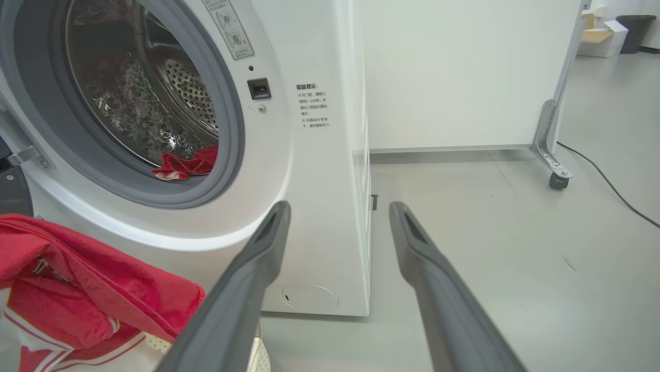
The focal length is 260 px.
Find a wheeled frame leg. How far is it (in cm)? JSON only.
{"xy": [560, 177], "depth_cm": 71.9}
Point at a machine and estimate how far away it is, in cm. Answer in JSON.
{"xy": [143, 79], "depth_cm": 57.6}
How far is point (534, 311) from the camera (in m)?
0.47
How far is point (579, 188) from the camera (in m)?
0.73
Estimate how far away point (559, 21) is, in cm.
62.7
